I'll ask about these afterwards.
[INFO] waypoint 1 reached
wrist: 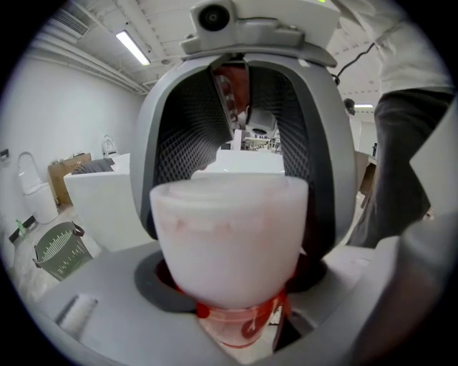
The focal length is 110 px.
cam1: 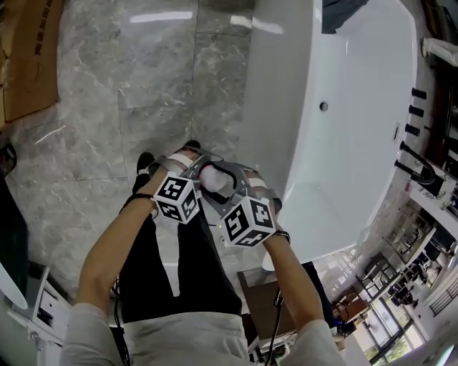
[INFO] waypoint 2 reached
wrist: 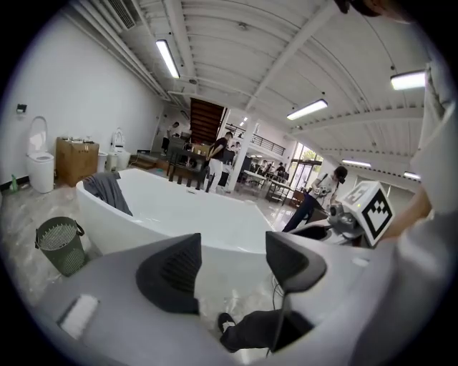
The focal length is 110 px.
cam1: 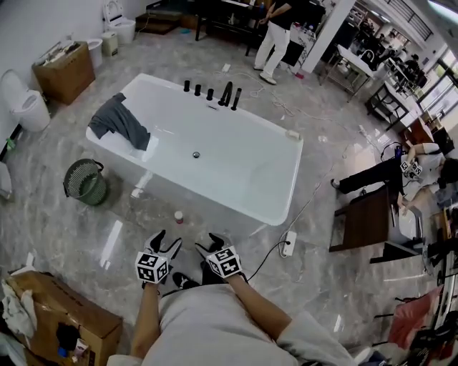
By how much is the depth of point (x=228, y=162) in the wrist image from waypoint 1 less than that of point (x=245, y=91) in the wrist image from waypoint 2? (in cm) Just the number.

138.8

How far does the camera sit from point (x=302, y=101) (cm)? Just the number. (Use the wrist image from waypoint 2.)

184.6

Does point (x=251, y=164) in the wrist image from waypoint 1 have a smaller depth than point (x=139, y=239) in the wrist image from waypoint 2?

No.

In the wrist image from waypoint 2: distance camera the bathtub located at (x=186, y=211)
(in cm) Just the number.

101.6

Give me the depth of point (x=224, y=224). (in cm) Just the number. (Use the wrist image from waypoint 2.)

104.7

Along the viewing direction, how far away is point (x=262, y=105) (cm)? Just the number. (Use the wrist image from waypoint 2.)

275.2

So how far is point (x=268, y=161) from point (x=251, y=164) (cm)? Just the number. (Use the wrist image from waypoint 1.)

16.7

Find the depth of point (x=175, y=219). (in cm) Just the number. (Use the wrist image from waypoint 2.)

99.3

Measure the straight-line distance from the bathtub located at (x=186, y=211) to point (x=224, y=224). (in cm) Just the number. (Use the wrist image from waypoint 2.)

40.7

